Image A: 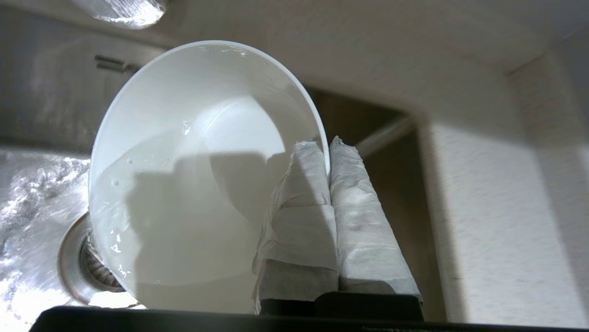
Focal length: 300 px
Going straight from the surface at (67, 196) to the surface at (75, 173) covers 0.03 m.
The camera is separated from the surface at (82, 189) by 0.34 m.
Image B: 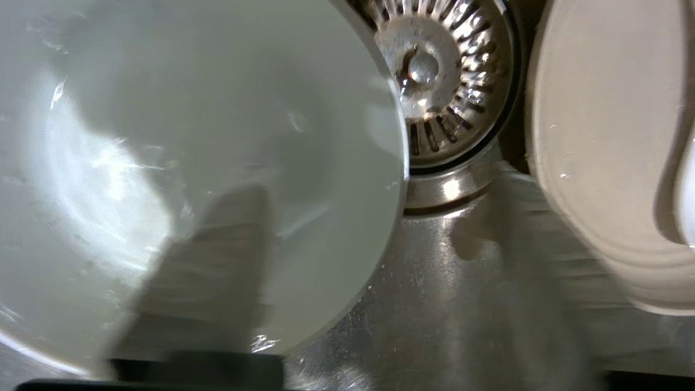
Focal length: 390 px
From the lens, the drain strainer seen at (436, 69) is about 0.16 m away.
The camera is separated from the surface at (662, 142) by 0.17 m.
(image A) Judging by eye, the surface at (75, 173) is 0.34 m from the camera.
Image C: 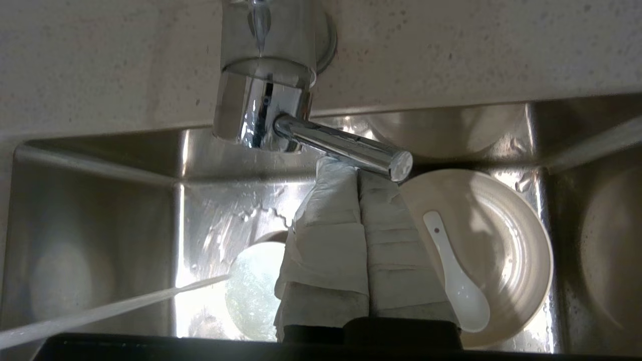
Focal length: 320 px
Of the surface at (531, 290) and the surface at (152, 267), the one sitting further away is the surface at (152, 267).
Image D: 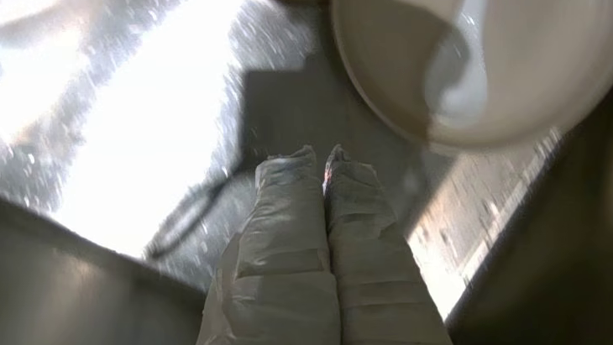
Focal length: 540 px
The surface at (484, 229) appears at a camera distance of 0.40 m.
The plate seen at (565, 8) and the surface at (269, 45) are 0.20 m apart.
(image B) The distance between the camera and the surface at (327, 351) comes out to 0.18 m.
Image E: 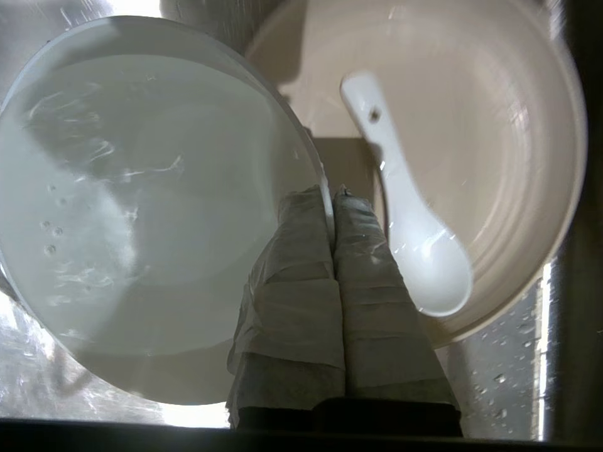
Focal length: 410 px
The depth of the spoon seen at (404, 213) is 0.23 m.
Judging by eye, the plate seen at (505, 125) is 0.24 m from the camera.
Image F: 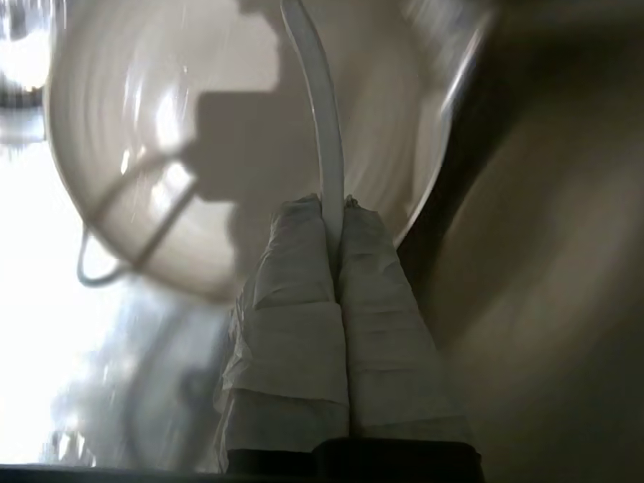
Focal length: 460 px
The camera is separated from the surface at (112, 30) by 0.22 m.
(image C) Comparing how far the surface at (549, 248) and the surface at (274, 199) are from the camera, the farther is the surface at (274, 199).
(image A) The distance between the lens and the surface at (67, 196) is 0.33 m.
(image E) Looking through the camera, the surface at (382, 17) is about 0.22 m away.
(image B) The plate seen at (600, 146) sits 0.17 m from the camera.
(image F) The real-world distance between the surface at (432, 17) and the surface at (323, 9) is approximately 0.06 m.
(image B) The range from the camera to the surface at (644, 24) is 0.16 m.
